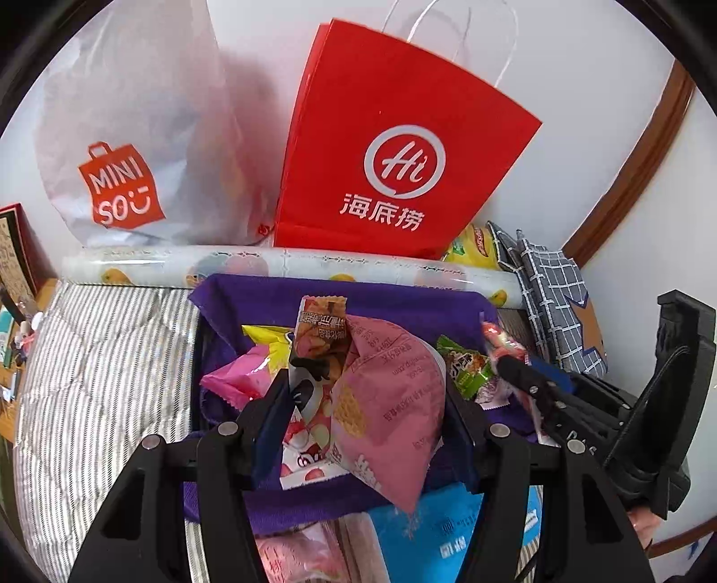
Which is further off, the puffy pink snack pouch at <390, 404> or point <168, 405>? Point <168, 405>.
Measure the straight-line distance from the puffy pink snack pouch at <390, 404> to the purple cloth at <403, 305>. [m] 0.231 m.
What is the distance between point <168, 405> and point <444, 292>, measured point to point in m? 0.322 m.
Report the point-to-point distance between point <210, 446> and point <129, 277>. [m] 0.247 m.
